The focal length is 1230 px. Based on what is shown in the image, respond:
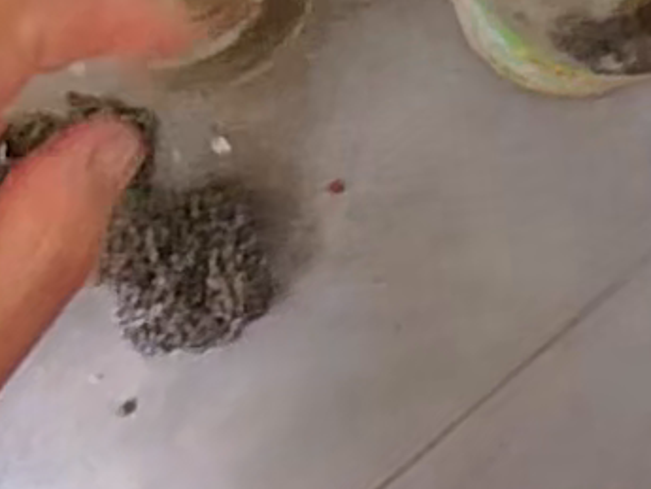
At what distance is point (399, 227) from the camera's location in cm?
57.8

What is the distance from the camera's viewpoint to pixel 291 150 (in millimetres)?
575

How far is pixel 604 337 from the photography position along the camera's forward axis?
570mm

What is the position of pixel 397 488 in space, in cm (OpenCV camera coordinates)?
(3.4, 11.5, 58.4)

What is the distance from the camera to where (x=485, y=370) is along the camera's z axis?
578 millimetres

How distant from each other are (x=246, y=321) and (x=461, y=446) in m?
0.120

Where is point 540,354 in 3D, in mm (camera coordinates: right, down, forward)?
(100, 51, 574)

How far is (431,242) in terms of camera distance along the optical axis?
1.891ft

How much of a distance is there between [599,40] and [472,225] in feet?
0.535

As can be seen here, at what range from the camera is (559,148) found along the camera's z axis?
565 mm

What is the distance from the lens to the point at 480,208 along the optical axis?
22.55 inches

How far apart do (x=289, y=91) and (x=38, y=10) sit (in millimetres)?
359

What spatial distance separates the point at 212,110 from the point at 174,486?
0.178m

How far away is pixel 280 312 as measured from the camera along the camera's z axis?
1.905 feet

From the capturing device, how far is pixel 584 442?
57.8cm

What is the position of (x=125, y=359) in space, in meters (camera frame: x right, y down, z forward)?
(-0.094, 0.054, 0.579)

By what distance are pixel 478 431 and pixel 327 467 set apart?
73 millimetres

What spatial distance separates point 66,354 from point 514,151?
0.750ft
